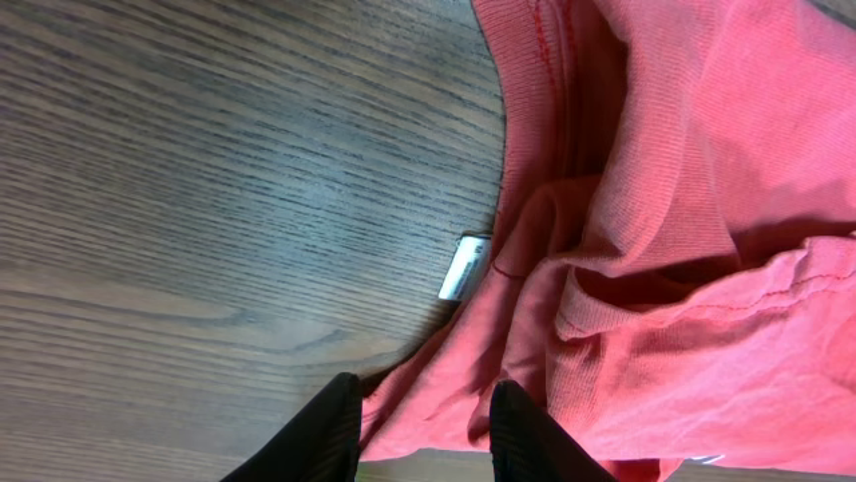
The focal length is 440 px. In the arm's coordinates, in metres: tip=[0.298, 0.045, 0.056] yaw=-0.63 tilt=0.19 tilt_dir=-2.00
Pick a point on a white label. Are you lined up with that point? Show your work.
White label: pixel (468, 267)
Where the gripper would land: (420, 224)
Gap right in the image ≈ 0.017 m
Gap up in the image ≈ -0.020 m
Image right, in the arm's axes = (cos(yaw), sin(yaw)) = (cos(-0.63), sin(-0.63)) = (0.808, -0.589)
Image up, in the arm's axes = (-sin(yaw), cos(yaw)) = (0.589, 0.808)
Move = gap right * image right + gap up * image up = 0.017 * (0.808, -0.589) + (-0.020) * (0.589, 0.808) = (0.002, -0.026) m
Target = tip + move = (0.298, 0.045) + (0.002, -0.026) = (0.300, 0.019) m
Length of the move = sqrt(0.002^2 + (-0.026)^2) = 0.026 m
Lined up (within 0.02 m)? 0.026 >= 0.02, so no
